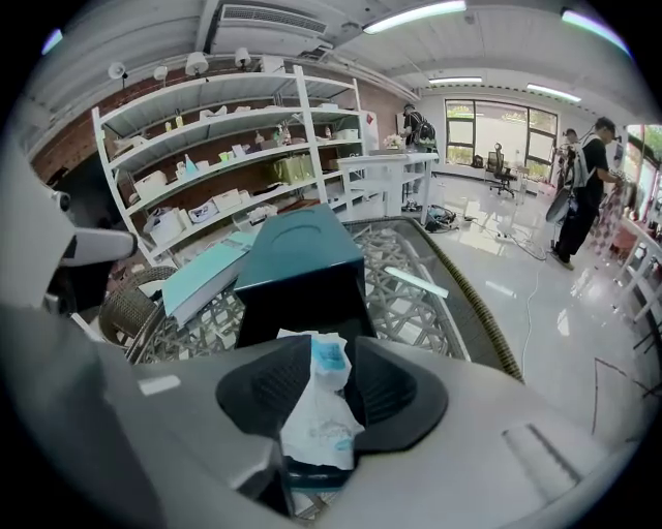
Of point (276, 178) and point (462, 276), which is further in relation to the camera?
point (276, 178)

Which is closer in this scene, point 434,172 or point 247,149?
point 247,149

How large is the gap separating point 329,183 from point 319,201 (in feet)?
2.626

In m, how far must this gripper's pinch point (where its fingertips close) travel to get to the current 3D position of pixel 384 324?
0.105

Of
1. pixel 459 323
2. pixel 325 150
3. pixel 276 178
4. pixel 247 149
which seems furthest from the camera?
pixel 325 150

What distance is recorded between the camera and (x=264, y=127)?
157.9 centimetres

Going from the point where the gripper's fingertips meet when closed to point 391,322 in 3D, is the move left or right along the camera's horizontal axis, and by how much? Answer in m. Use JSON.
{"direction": "right", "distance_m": 0.078}

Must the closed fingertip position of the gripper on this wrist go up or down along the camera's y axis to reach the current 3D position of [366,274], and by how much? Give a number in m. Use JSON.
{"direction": "up", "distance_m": 0.030}

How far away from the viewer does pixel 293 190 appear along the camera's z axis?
225.8cm

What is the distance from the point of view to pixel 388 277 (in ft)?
0.811

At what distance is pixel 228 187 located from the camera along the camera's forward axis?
1638 mm

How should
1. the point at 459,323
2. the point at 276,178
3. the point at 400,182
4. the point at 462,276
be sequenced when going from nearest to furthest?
the point at 459,323 → the point at 462,276 → the point at 400,182 → the point at 276,178

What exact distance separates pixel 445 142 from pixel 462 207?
361.8 centimetres

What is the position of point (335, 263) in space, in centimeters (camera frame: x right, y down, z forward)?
(0.1, 0.3, 16.8)

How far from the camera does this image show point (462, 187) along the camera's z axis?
287.7cm

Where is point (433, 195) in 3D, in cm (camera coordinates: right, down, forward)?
(187.8, -123.7, 254.6)

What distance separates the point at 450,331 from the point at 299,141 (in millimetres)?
2152

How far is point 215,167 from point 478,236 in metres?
2.662

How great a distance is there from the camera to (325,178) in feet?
6.203

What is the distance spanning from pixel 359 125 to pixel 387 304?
2772 mm

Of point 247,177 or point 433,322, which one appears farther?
point 247,177

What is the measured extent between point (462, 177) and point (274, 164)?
5.403 metres

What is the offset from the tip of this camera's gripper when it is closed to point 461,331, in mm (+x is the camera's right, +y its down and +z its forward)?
(160, 32, 42)

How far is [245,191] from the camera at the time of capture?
136.8 centimetres

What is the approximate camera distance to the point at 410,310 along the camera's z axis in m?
0.189

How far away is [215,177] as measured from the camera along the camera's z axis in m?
1.484

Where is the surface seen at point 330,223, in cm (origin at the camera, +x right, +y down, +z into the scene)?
(-0.7, -6.2, 25.6)
